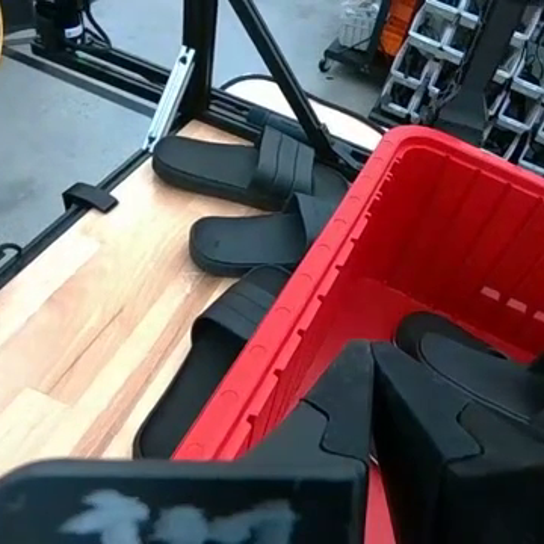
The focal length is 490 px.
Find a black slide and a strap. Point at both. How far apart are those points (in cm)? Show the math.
Black slide: at (224, 325), depth: about 44.6 cm
Strap: at (284, 160), depth: about 62.8 cm
Offset across the image: about 19.8 cm
Depth offset = 62.8 - 44.6 = 18.2 cm
Distance = sqrt(offset across the image^2 + depth offset^2) = sqrt(19.8^2 + 18.2^2) = 26.9 cm
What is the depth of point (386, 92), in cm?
228.7
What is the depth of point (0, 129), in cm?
187.9
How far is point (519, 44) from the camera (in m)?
1.967
